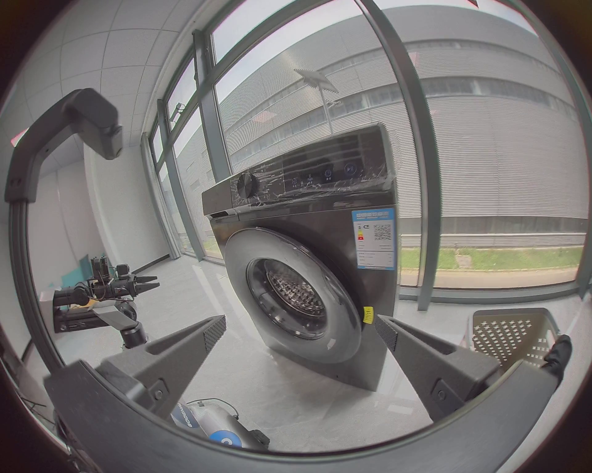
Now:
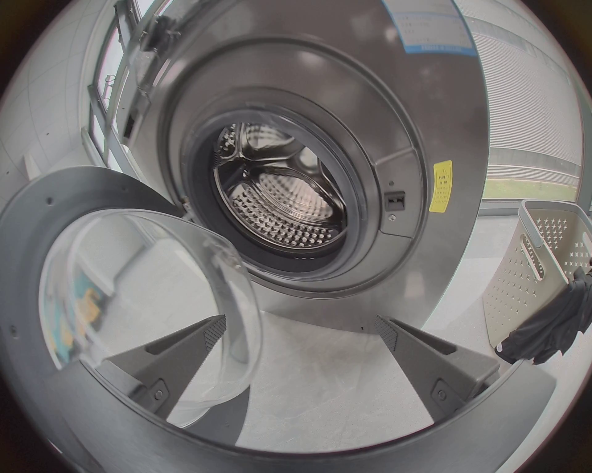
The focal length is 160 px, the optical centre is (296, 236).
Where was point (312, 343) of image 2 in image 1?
[300, 380]
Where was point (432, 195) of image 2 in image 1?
[365, 315]
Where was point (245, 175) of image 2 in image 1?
hidden
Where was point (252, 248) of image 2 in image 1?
[277, 306]
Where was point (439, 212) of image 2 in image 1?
[369, 322]
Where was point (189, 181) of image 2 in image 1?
[252, 265]
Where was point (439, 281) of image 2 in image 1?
[378, 354]
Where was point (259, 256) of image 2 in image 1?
[280, 312]
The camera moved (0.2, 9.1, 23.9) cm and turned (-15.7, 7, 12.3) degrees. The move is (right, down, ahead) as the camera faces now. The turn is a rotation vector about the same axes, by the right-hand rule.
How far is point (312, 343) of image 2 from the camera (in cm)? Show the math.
Same point in image 1: (300, 380)
Lens distortion: too large to triangulate
Estimated depth: about 48.1 cm
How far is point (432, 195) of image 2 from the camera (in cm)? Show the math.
Same point in image 1: (365, 315)
Lens distortion: too large to triangulate
Estimated depth: about 12.7 cm
